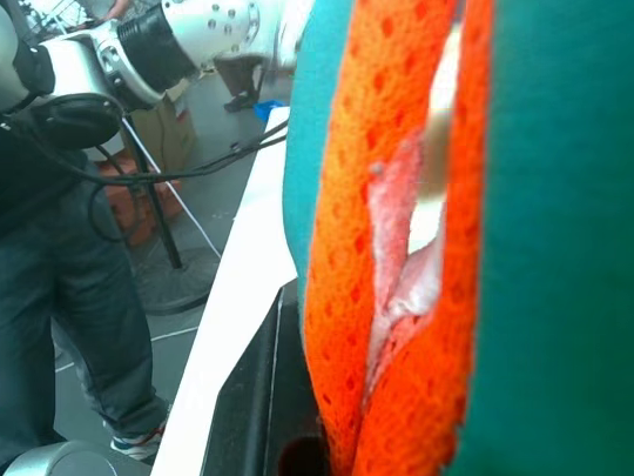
Estimate the real-world distance between the spot at (x=78, y=245) and the orange strap located at (x=345, y=240).
Close to 72.2 cm.
Estimate depth: the orange strap located at (x=345, y=240).
Roughly 5.7 cm.
How far does the camera sit from the spot at (x=305, y=409)?
Maybe 6.1 cm.
